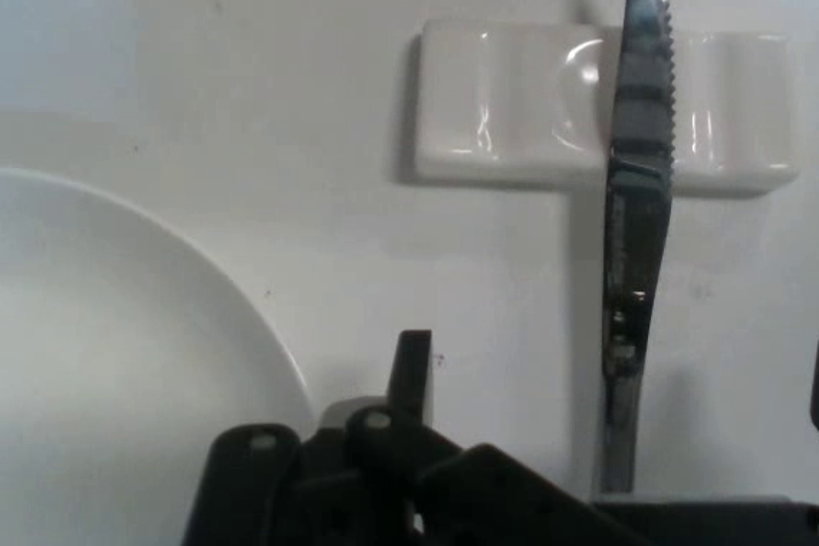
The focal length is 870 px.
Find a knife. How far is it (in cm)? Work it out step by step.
Location: (640, 160)
Edge pixels: (604, 205), (670, 209)
Apparent span = √((670 − 604)² + (209 − 205)²) = 66 px
Physical span ≈ 1.7 cm
Distance = focal length × physical span / apparent span = 870 × 1.7 / 66 = 22.4 cm
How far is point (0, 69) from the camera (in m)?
0.237
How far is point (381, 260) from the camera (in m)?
0.234
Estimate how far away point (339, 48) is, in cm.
24.2
